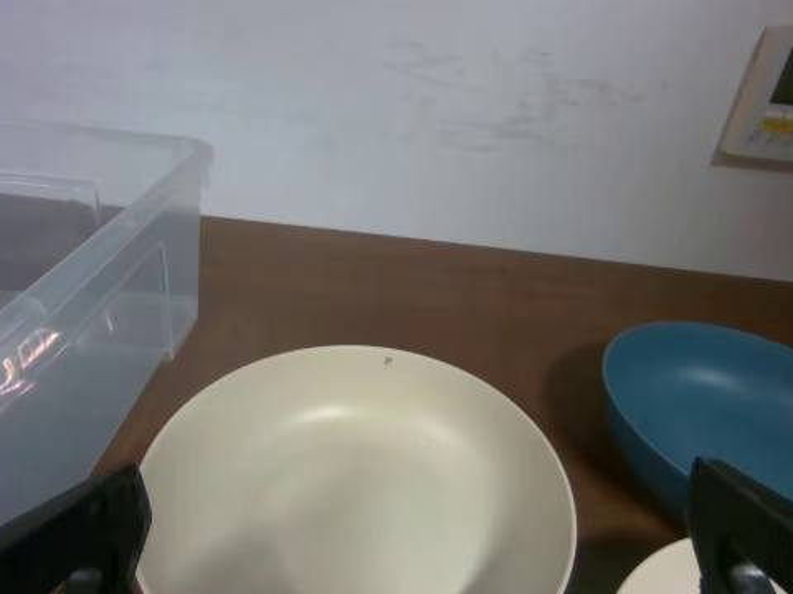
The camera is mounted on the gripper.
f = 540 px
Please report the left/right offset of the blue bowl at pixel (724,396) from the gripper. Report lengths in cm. right by 24.4 cm
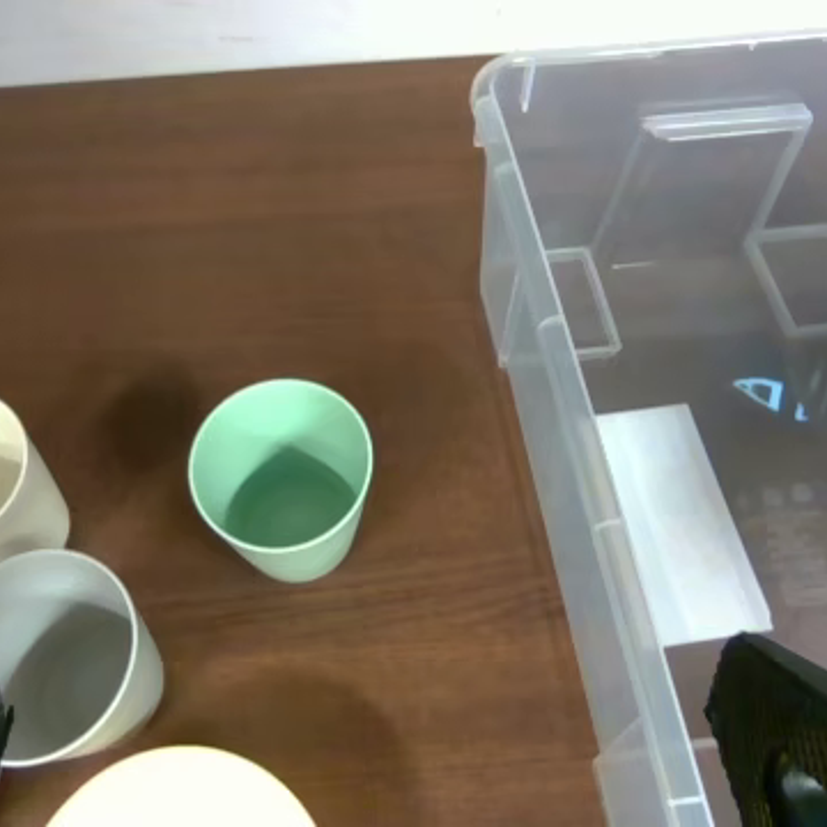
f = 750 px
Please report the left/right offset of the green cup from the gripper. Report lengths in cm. left by 4.0 cm
